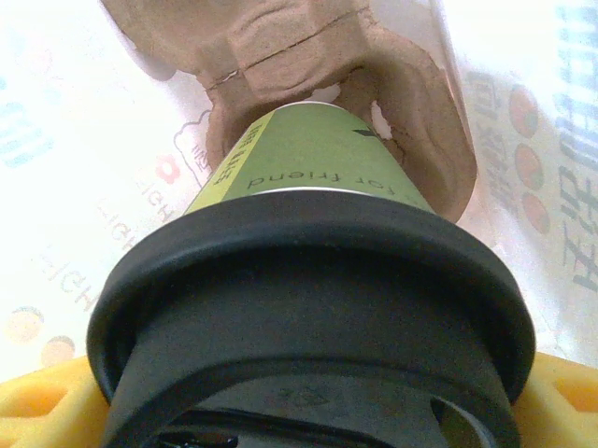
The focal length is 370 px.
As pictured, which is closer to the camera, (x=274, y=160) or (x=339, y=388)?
(x=339, y=388)

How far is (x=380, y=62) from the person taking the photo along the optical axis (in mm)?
145

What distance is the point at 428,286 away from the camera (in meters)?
0.064

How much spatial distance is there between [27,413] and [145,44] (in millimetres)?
134

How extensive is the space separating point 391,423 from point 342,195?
45 millimetres

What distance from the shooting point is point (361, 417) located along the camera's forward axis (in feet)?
0.231

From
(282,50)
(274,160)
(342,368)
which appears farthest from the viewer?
(282,50)

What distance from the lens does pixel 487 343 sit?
0.240ft

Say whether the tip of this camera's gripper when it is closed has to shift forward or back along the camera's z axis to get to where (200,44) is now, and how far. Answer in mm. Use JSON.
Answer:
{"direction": "forward", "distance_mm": 55}

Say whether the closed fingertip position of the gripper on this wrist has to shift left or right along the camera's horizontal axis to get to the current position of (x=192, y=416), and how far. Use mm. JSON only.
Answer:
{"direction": "left", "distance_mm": 20}

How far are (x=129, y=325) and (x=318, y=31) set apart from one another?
0.401ft

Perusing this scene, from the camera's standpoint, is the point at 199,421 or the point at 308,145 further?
the point at 308,145

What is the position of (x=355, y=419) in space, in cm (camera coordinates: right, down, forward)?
(1.1, 3.7, 7.1)

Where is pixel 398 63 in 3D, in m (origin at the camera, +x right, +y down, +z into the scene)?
(0.039, -0.065, 0.144)

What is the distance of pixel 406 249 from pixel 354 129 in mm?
66

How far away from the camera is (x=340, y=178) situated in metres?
0.075

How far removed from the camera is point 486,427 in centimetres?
5.8

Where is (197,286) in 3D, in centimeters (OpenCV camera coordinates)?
(-1.7, 1.0, 6.3)

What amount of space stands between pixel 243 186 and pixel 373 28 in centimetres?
9.9

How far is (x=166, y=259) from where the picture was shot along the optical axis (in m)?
0.061

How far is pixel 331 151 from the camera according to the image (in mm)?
91

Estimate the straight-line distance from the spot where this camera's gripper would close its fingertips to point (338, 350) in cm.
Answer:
4.6

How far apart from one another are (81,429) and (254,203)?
0.051 m

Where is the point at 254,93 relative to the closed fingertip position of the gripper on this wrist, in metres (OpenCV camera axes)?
(-0.021, -0.091, 0.061)

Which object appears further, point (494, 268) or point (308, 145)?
point (308, 145)

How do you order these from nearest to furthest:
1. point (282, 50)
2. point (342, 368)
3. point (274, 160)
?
point (342, 368)
point (274, 160)
point (282, 50)

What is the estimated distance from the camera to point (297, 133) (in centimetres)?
10.5
